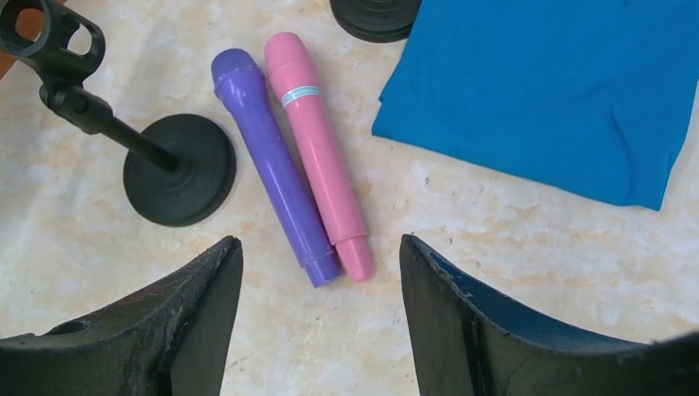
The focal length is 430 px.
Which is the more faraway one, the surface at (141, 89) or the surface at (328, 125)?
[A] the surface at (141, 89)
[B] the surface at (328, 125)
A
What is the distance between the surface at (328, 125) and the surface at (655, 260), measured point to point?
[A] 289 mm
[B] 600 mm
A
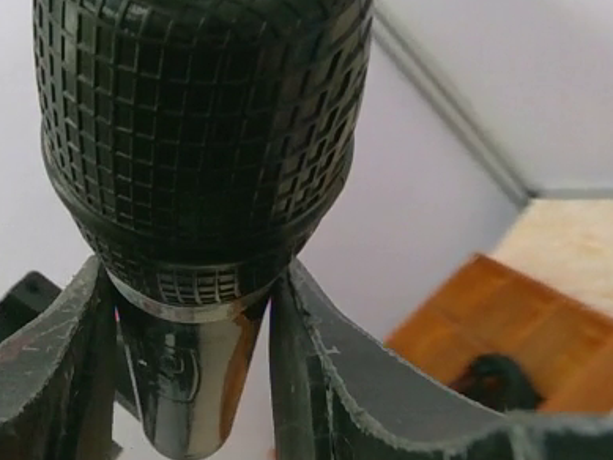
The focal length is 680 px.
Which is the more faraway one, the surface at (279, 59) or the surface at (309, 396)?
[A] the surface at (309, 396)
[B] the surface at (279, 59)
A
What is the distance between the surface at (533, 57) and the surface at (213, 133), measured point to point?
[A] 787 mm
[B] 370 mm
A
